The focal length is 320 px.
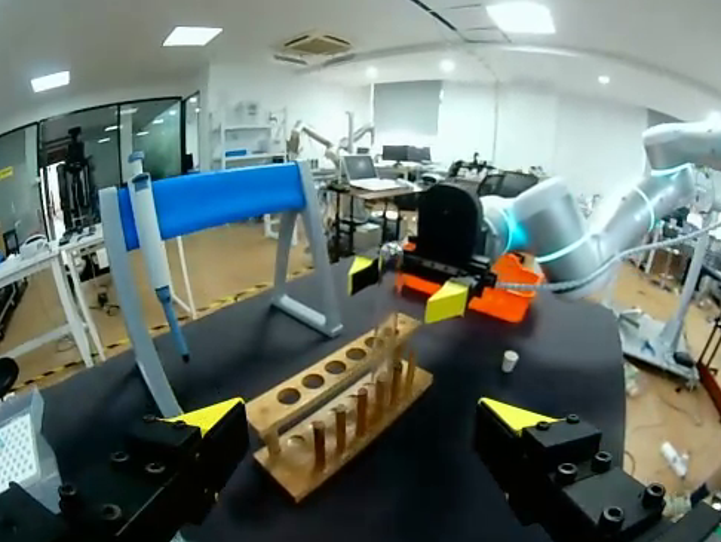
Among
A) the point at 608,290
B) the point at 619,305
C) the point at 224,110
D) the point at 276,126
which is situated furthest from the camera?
the point at 276,126

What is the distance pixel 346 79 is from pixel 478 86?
2.504 m

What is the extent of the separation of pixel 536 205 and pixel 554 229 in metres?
0.042

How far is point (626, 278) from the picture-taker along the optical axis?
2.843m

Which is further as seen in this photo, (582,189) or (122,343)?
(582,189)

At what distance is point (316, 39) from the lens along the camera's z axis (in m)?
3.234

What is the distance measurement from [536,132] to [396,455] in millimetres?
5301

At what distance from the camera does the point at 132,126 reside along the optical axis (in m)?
4.038

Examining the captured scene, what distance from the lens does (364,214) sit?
3.308 meters

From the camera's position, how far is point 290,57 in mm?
3857

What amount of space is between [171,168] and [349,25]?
403.5 cm

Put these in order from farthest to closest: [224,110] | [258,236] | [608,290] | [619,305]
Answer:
[224,110] > [258,236] > [619,305] > [608,290]

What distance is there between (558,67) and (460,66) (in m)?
1.527

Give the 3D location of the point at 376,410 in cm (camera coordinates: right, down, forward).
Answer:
(1.7, 14.8, 31.3)

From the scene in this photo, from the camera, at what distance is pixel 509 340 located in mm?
495

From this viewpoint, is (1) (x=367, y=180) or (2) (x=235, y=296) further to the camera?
(1) (x=367, y=180)

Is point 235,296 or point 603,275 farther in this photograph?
point 235,296

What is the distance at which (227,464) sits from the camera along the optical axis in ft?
0.259

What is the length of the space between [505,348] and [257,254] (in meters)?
2.956

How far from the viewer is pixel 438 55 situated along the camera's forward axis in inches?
139.81

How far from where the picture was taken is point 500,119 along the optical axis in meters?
4.447

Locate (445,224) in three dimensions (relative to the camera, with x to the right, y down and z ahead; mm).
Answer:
(91, -50, 328)

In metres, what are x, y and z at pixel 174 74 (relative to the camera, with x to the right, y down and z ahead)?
(-3.067, -3.316, 3.809)
